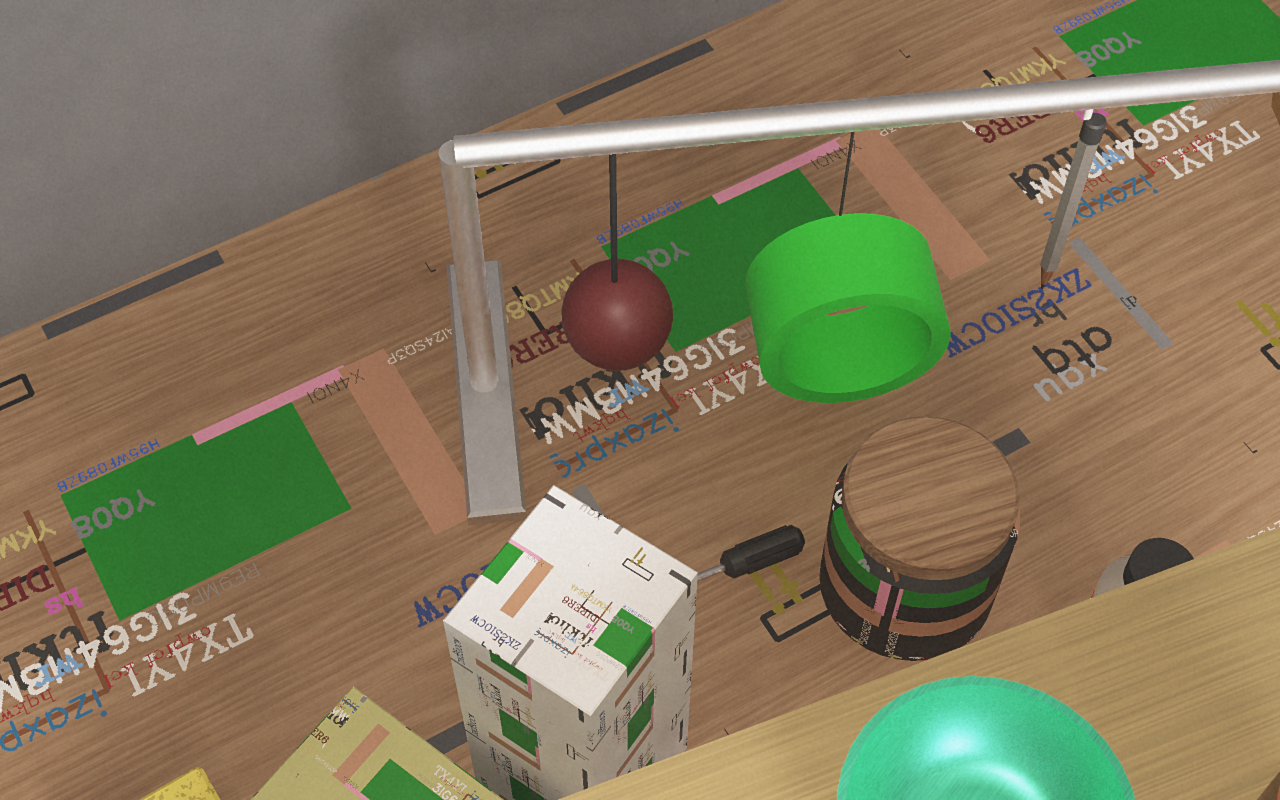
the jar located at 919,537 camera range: 82.8 centimeters
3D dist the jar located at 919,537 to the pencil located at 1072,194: 19.1 centimeters
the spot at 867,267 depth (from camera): 87.5 centimeters
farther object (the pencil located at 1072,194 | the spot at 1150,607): the pencil located at 1072,194
